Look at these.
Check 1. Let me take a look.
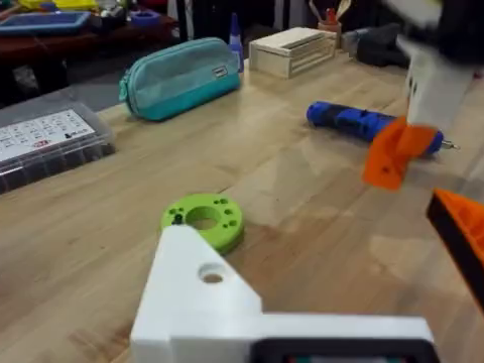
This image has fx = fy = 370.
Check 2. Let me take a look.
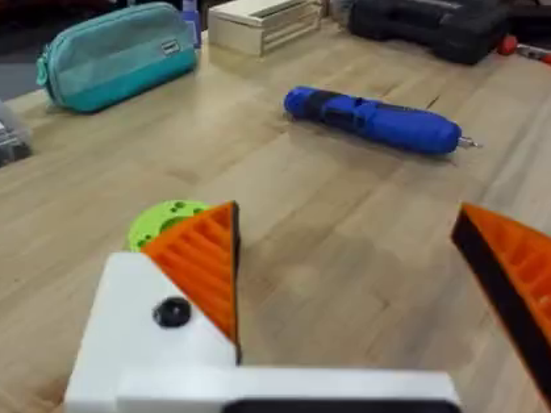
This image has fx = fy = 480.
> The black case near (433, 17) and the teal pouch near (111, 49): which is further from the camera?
The black case
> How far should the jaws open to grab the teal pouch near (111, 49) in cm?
10 cm
